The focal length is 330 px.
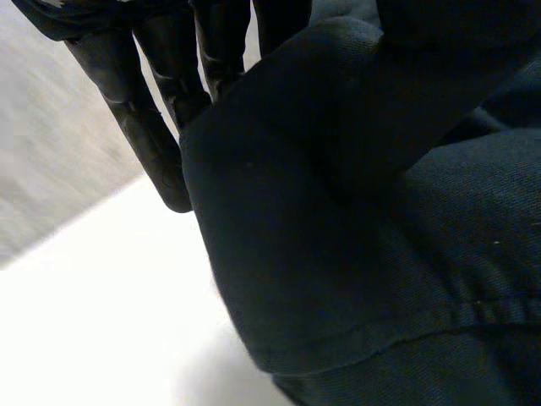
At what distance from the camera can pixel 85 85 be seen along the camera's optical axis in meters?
0.589

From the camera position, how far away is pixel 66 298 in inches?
13.85

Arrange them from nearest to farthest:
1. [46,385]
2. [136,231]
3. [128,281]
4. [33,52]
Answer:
[46,385]
[128,281]
[136,231]
[33,52]

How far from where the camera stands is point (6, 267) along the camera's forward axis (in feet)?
1.692

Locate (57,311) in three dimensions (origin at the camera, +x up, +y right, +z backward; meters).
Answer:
(-0.108, -0.218, -0.334)

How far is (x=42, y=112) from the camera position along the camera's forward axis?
0.542 meters

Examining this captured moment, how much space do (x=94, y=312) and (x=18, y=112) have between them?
39.8 centimetres

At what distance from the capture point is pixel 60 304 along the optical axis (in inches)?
13.53

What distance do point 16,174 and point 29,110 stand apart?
105mm

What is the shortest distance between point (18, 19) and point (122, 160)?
0.262 metres

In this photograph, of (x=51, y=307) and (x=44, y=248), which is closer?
(x=51, y=307)

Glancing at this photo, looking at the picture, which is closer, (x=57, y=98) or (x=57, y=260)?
(x=57, y=260)

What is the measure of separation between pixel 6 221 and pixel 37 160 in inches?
4.20

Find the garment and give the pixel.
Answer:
(338, 211)

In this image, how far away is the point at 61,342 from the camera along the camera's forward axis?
11.29 inches

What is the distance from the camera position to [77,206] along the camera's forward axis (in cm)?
58.9

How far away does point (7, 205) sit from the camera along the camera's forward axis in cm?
51.2

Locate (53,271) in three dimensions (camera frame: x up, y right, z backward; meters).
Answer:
(-0.086, -0.282, -0.426)
